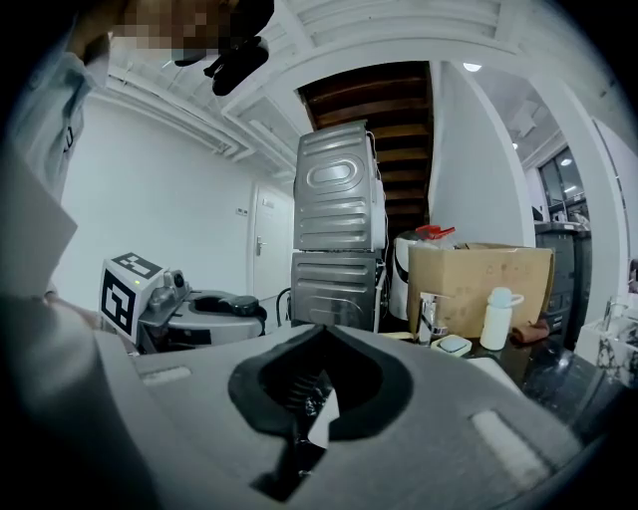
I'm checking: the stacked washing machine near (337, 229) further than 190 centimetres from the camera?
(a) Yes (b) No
b
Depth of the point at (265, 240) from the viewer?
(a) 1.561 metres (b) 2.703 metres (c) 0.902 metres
b
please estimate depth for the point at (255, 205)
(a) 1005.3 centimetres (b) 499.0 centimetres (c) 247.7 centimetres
c
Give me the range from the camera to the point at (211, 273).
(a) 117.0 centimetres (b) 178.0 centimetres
b
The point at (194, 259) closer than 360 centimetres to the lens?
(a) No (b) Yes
b
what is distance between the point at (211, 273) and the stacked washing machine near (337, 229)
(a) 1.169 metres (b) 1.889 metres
b
